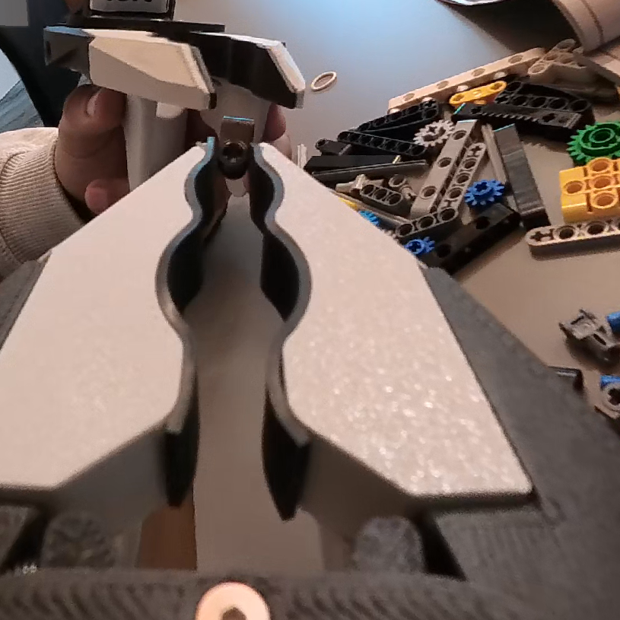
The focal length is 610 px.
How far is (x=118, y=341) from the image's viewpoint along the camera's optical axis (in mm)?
81

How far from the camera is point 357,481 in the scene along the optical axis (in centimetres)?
7.2

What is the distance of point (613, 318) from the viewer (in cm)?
17.6

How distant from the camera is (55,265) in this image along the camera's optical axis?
0.090 meters

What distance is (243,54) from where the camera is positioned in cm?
19.0

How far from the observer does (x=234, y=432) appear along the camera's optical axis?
0.221 m

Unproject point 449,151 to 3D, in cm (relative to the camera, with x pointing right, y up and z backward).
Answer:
(5.4, 6.6, -24.6)

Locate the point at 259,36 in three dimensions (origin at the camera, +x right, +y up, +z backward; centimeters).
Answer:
(-4.2, 22.1, -45.5)

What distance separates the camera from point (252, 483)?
0.674 feet

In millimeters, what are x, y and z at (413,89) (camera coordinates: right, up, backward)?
(50, 113, -299)

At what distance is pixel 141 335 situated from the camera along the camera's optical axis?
0.082 m

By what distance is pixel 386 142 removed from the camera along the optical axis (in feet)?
0.883
